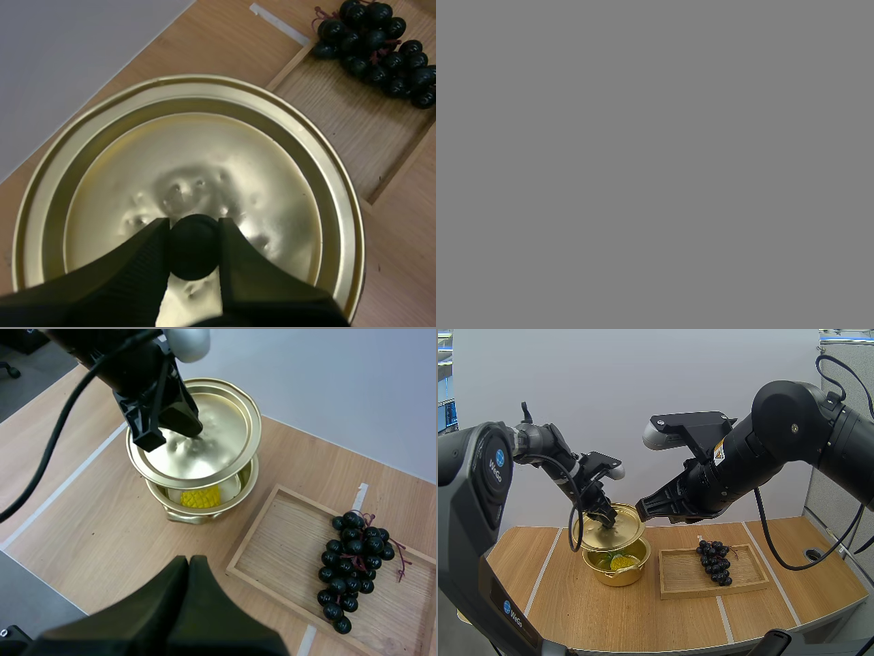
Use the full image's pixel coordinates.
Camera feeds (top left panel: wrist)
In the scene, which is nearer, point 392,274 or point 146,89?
point 146,89

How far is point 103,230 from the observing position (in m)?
0.14

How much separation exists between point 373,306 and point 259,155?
21.2 centimetres

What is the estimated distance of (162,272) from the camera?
10.6 centimetres

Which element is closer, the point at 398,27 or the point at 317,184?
the point at 317,184

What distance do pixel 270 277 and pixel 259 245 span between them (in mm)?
74

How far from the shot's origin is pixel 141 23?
1.045 ft

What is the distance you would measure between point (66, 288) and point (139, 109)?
98mm

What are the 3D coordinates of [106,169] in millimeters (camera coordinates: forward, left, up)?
(140, 62, -4)

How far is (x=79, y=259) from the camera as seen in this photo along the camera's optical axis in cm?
13.4

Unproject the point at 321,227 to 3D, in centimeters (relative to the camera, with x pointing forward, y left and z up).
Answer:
(14.1, -5.3, -3.5)

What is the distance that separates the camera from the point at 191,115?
0.14m

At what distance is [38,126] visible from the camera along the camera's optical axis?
291mm

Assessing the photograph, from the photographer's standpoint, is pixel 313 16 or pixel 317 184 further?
pixel 313 16

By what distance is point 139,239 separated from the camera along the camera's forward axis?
0.310 ft

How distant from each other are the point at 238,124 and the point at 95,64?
246 mm

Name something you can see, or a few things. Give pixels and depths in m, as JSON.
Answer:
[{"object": "gold lid", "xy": [204, 157], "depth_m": 0.143}, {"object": "black knob", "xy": [193, 254], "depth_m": 0.113}]

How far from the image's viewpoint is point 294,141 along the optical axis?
5.50 inches
